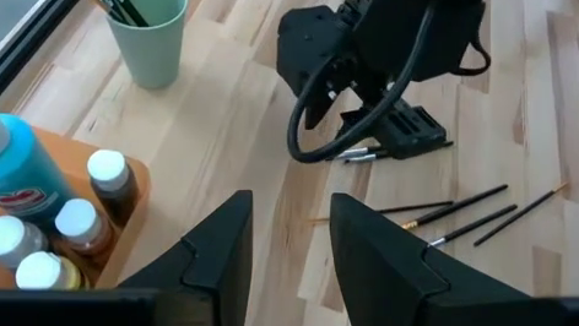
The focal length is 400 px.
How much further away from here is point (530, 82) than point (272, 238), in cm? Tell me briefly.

Point (530, 82) sits 16.9 cm further back.

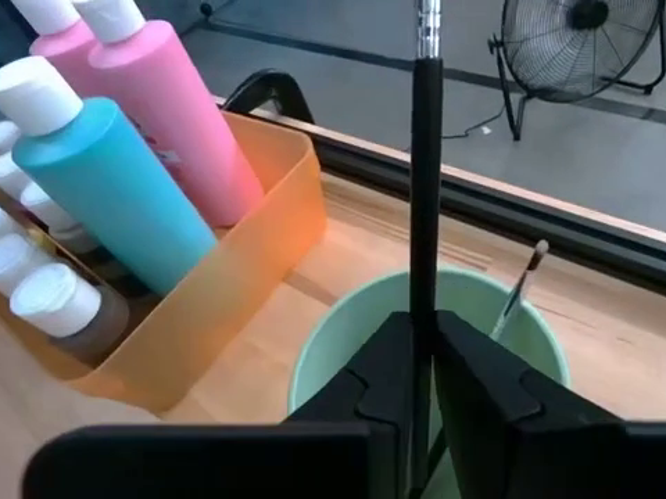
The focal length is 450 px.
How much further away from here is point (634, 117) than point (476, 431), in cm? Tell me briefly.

Point (634, 117) sits 138.5 cm further back.

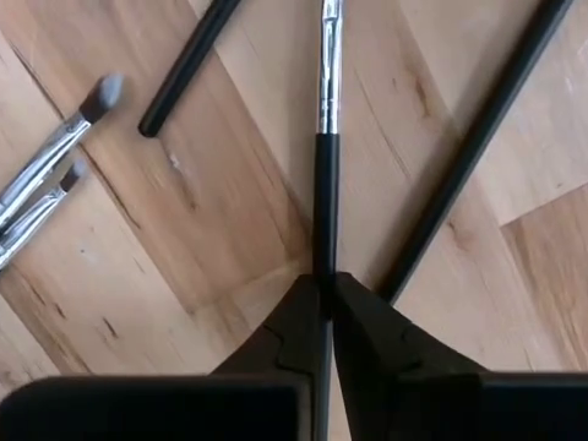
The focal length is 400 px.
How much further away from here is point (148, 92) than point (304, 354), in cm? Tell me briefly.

Point (148, 92) sits 2.5 cm further back.

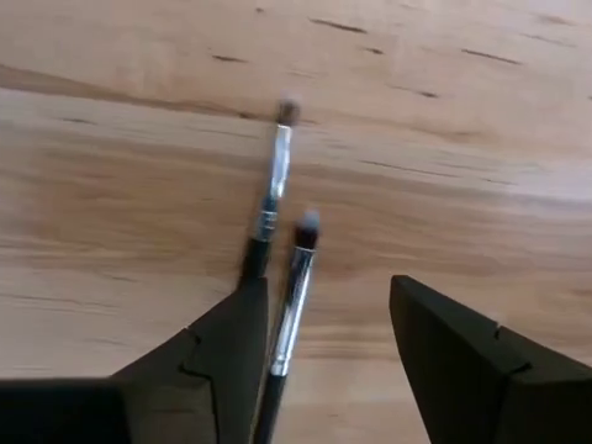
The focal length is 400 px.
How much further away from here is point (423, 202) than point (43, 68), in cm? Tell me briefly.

Point (423, 202) sits 2.9 cm further back.

